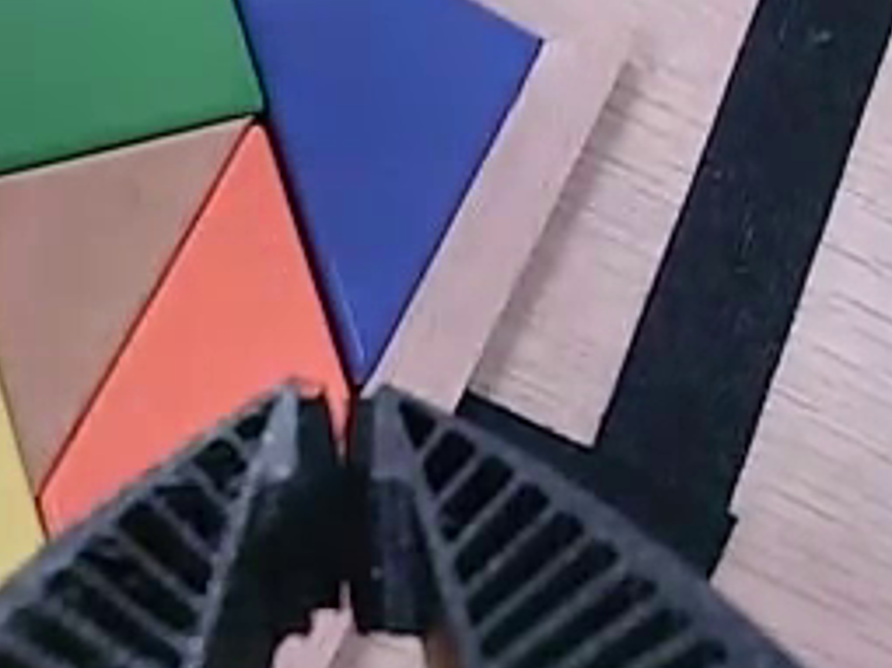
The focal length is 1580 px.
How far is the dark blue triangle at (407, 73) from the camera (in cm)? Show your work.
Actual span ~ 3.5 cm
Edge pixels: (268, 119), (534, 32)
Apparent span = sqrt((534 - 268)**2 + (119 - 32)**2) = 280 px
Depth = focal length * actual span / apparent span = 1580 * 3.5 / 280 = 19.8 cm
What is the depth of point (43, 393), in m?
0.17
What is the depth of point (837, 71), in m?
0.21
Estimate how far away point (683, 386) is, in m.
0.20
